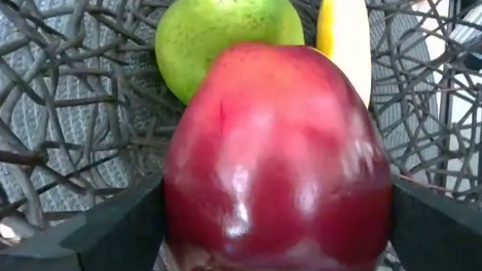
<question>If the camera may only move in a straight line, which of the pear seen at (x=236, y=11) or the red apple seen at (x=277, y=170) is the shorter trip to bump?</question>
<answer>the red apple</answer>
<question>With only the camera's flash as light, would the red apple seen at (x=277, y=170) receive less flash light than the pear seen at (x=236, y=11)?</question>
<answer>no</answer>
